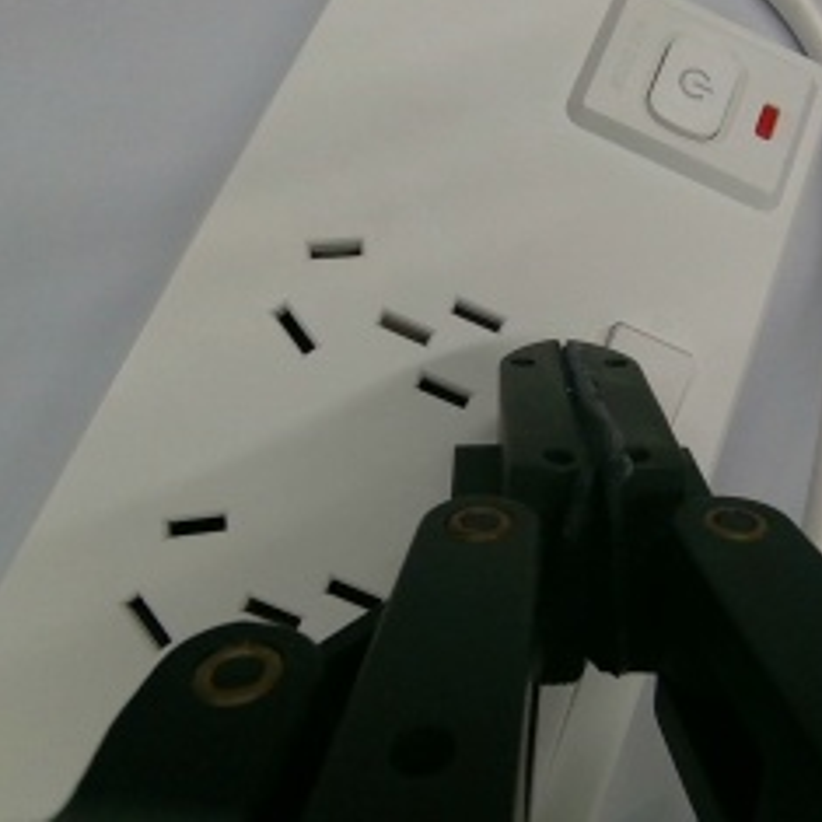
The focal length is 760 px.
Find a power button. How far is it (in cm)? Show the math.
Pixel: (697, 78)
Endpoints: (660, 74), (728, 101)
Apparent size = √((728 - 660)² + (101 - 74)²) = 73 px
Actual size ≈ 1.2 cm
Distance from the camera = focal length × actual size / apparent size = 760 × 1.2 / 73 = 12.5 cm
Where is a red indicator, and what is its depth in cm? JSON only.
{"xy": [771, 110], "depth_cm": 12.9}
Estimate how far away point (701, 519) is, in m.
0.07
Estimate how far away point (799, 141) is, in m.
0.13
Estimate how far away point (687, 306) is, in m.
0.12
